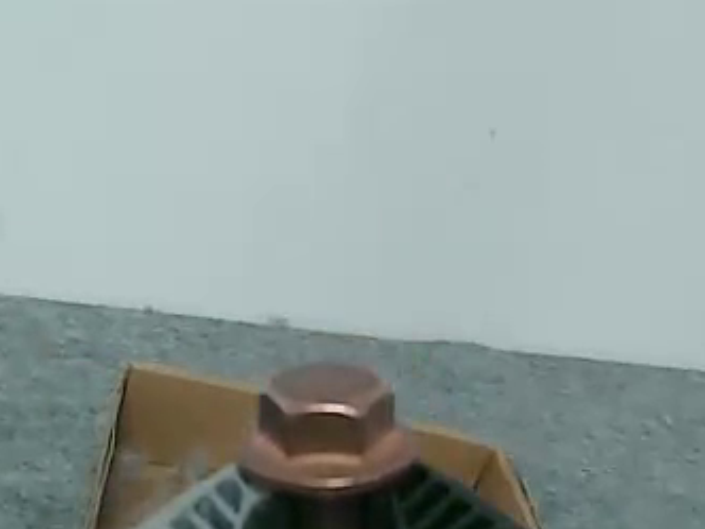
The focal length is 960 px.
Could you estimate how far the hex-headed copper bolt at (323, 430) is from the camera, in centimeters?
11.4 cm
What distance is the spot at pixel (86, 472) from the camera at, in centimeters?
37.0 cm
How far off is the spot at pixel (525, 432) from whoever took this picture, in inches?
20.3 in
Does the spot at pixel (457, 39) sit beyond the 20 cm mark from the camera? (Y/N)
Y
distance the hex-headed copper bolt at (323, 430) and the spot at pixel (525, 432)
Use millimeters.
420 mm
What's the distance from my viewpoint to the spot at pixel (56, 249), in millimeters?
485 mm
